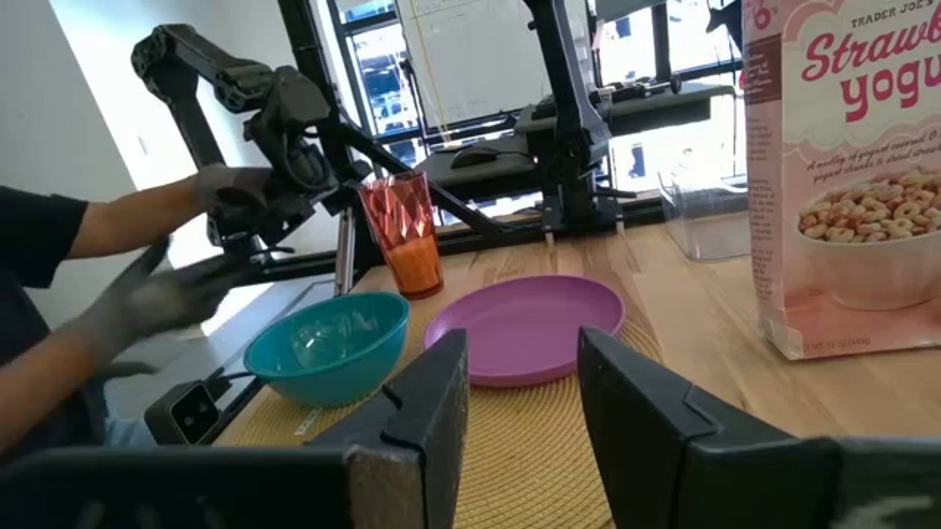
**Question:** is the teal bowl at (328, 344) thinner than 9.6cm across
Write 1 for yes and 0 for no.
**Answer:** 0

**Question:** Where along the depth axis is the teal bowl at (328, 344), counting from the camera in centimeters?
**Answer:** 49.4cm.

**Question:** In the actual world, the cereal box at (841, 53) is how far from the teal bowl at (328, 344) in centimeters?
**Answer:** 47.6cm.

